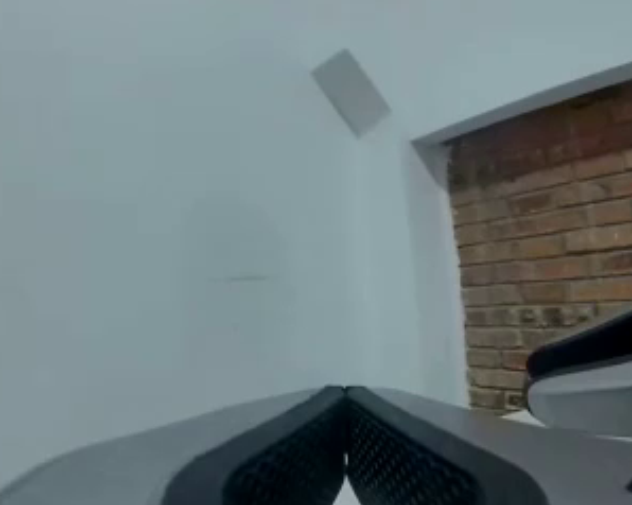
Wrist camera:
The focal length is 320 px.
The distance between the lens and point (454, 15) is 0.67 m.
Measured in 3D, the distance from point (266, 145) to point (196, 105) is 0.18 m.
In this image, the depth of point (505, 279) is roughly 0.77 m.
